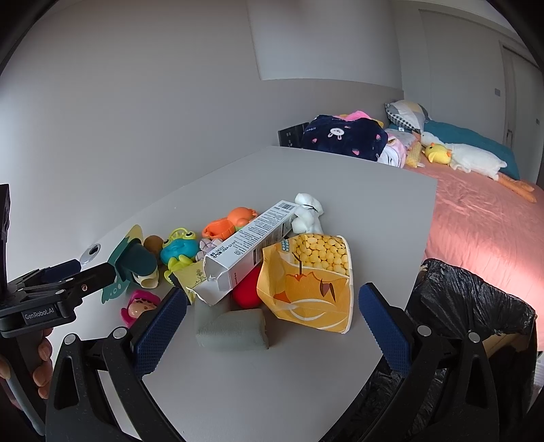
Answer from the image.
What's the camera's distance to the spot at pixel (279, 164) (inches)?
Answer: 19.1 in
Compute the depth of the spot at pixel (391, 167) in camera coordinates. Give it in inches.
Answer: 15.7 in
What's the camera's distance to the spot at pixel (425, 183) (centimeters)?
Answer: 33.0 cm
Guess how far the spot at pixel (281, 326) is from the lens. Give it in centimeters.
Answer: 17.2 cm
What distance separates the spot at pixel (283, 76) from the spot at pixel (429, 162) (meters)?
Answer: 1.139 m
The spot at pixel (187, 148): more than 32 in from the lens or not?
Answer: nope
